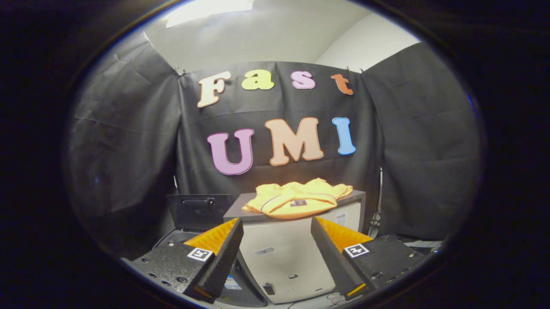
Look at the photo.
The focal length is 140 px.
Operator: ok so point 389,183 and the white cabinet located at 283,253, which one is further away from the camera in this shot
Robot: Point 389,183
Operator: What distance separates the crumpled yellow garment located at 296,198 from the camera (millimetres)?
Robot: About 334 millimetres
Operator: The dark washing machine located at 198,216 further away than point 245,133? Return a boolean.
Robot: False
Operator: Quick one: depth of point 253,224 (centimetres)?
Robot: About 30.2 centimetres
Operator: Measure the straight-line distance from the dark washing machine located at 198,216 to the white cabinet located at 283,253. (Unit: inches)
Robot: About 17.0 inches
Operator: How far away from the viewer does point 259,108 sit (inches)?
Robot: About 32.5 inches
